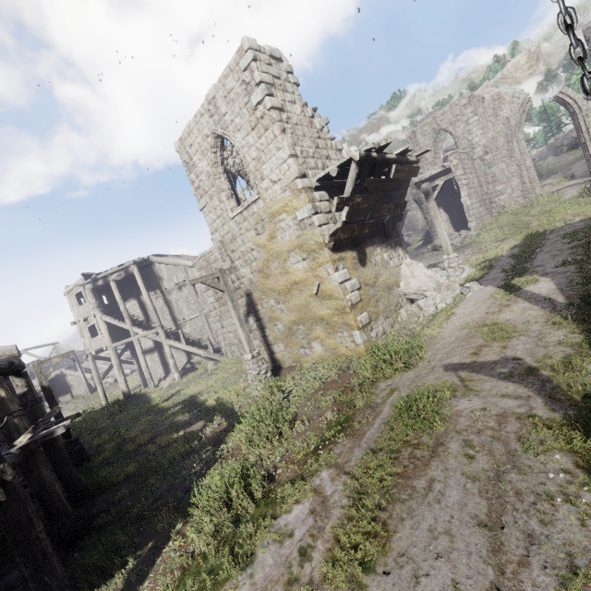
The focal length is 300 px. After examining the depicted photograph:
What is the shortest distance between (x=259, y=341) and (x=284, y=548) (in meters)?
10.0

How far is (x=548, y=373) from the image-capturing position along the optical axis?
5.41m

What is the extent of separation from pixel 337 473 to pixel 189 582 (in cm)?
269

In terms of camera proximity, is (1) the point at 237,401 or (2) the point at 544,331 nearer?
(2) the point at 544,331

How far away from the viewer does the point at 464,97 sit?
25344 millimetres

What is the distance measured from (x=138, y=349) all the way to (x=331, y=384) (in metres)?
19.3

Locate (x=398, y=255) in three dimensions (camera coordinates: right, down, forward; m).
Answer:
(4.75, -1.85, 13.64)

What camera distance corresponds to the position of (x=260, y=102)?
999 centimetres

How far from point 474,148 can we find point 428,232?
30.3ft

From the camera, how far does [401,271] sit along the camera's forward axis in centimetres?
1345

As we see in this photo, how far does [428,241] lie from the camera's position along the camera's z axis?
31719mm

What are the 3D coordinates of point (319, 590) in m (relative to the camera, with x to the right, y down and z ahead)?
(0.28, 3.47, 3.47)

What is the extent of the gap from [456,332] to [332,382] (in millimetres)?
3978

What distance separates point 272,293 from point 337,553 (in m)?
9.38

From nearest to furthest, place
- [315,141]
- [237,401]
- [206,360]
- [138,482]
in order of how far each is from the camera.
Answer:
1. [138,482]
2. [315,141]
3. [237,401]
4. [206,360]

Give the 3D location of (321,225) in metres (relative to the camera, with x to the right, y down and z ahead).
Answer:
(0.91, -2.40, 10.17)

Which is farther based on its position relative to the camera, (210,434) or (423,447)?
(210,434)

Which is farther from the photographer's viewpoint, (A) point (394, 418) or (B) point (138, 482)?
(B) point (138, 482)

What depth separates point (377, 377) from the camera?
309 inches

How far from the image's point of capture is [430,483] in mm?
4289

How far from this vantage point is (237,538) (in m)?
4.86

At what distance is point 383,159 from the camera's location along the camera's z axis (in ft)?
33.2

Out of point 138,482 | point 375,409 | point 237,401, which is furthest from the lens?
point 237,401
